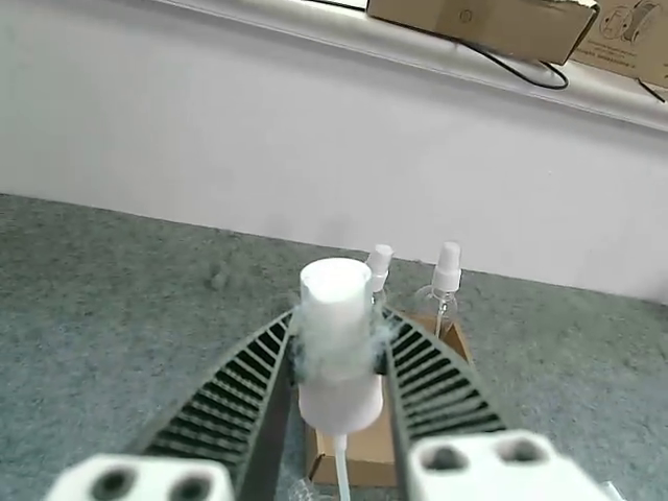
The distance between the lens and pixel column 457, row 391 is 3.8 inches.
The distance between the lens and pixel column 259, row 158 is 19.8 inches.
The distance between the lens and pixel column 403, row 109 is 18.8 inches.
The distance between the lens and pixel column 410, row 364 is 4.2 inches.
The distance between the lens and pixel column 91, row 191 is 20.4 inches.
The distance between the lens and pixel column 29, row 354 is 14.7 inches.
